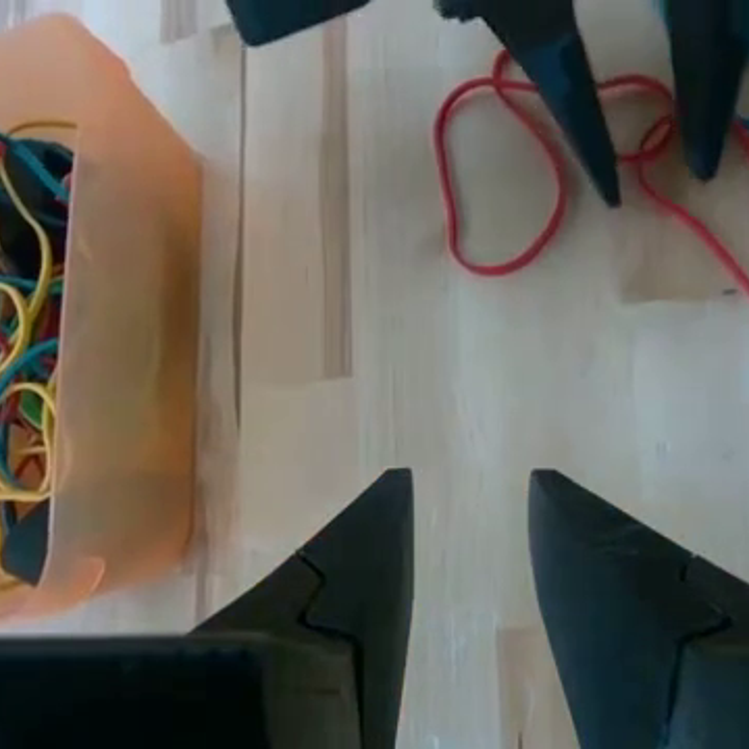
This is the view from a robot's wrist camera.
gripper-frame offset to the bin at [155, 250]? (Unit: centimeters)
9.9 left, 1.9 up and 13.5 forward
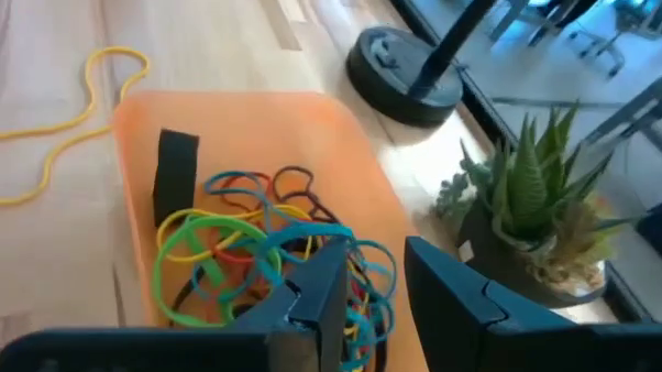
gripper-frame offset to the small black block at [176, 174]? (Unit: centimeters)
9.9 left, 0.1 up and 7.8 forward
